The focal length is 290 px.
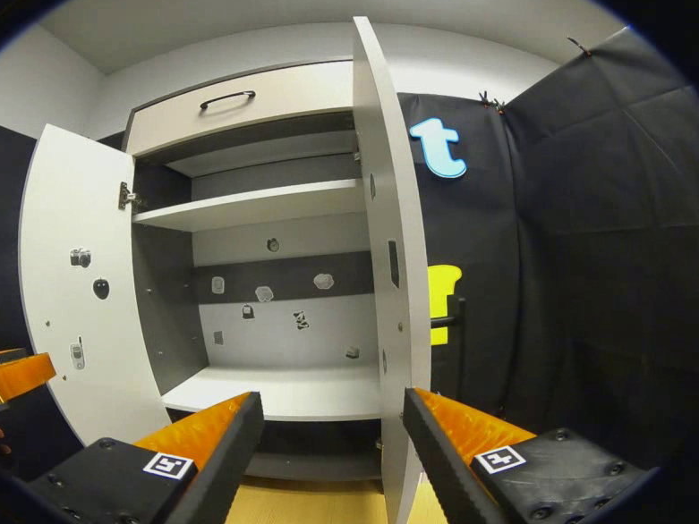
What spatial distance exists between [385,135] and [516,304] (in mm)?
406

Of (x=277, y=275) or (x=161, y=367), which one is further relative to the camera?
(x=277, y=275)

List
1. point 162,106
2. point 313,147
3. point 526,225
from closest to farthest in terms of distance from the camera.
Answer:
point 162,106
point 313,147
point 526,225

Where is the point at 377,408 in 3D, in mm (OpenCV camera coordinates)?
(23, 124, 190)

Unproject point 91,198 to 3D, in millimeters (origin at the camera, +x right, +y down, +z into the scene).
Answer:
(-185, -54, 141)

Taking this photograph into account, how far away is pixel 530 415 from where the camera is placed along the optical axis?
0.302 meters

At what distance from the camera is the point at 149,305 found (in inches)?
8.29

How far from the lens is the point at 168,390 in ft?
0.676

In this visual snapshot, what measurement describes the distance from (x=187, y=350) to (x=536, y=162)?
536 millimetres

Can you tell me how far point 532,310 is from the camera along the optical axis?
1.140ft

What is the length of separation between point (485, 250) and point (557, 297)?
132 mm

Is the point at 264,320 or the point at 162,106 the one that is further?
the point at 264,320

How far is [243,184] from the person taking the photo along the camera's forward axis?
0.298m

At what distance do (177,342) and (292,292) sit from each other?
0.452ft

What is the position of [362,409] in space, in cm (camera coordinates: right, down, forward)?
(1.1, 12.5, 19.0)

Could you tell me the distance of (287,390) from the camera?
0.762 feet

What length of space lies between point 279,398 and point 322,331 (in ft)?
0.329

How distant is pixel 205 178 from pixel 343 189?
0.201m

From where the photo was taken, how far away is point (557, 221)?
30.4 cm

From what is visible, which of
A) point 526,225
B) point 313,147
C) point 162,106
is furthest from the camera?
point 526,225

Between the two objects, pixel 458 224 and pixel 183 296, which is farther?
pixel 458 224

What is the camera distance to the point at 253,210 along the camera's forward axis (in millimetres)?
232

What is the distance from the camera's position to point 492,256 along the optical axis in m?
0.387
